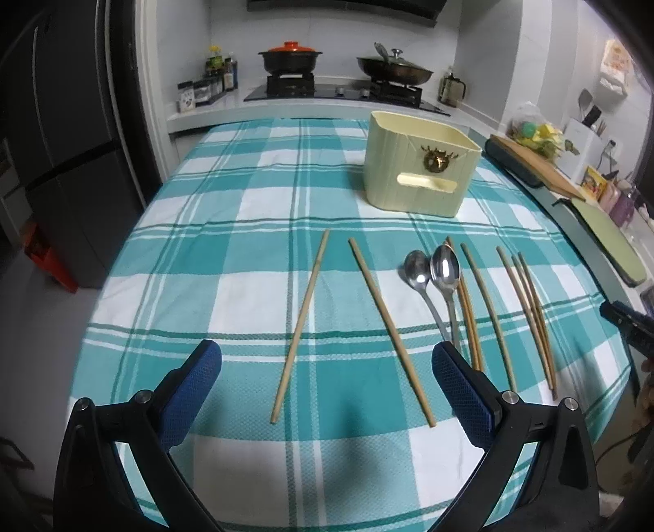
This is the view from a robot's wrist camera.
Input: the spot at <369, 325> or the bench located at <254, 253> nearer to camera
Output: spot at <369, 325>
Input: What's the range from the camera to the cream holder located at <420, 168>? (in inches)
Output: 12.0
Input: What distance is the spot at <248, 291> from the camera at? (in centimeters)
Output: 25.2
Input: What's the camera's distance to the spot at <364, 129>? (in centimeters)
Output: 62.3
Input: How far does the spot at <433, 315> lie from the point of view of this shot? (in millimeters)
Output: 243
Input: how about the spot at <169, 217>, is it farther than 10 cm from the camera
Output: Yes.
